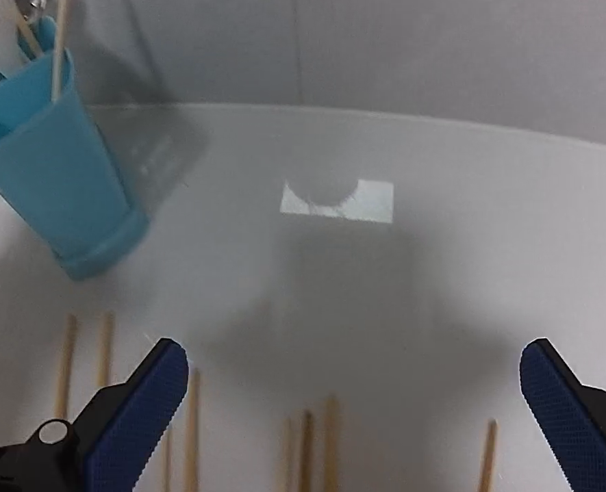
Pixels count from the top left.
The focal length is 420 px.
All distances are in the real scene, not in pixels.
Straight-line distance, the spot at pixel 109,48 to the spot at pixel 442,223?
0.325 m

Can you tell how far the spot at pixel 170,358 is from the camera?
0.105 m

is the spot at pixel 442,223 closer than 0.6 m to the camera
yes

